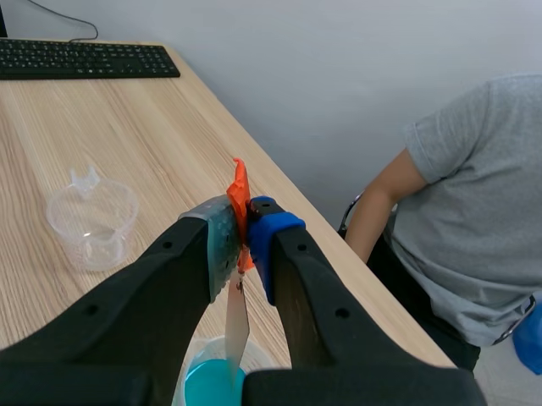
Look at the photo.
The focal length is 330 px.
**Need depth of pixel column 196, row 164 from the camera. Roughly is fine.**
around 60 cm

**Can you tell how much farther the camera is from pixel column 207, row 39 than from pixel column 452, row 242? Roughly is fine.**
around 13 cm

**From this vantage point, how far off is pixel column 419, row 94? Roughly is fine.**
around 90 cm

